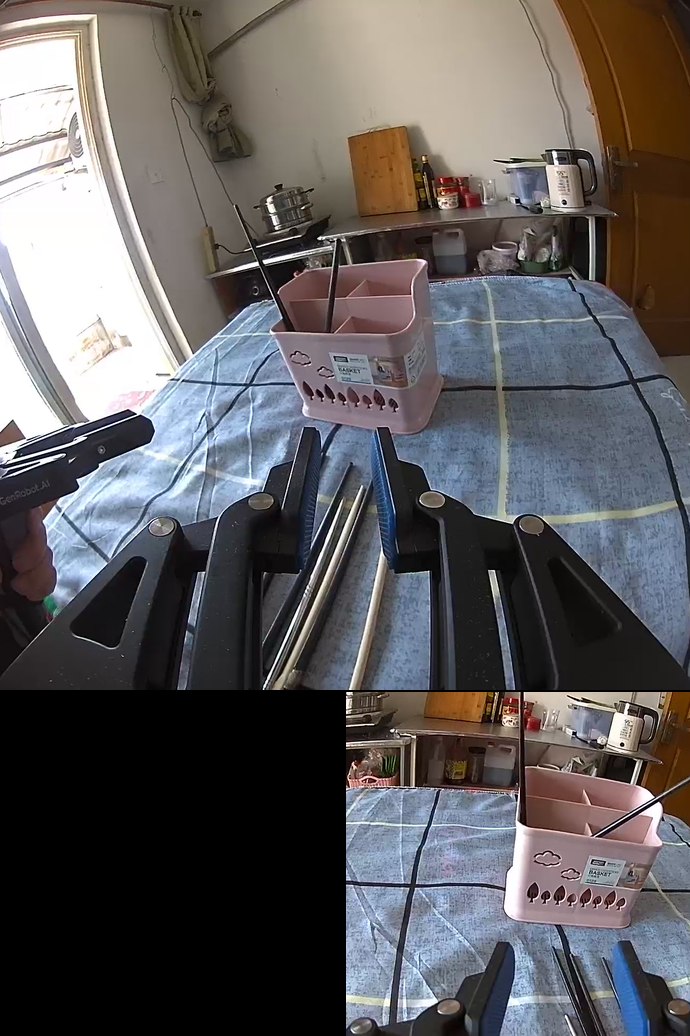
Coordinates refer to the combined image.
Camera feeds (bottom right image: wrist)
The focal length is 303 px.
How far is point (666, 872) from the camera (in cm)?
45.6
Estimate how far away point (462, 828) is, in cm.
44.3
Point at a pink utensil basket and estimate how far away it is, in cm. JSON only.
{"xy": [581, 878], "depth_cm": 29.6}
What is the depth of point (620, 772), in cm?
158.1
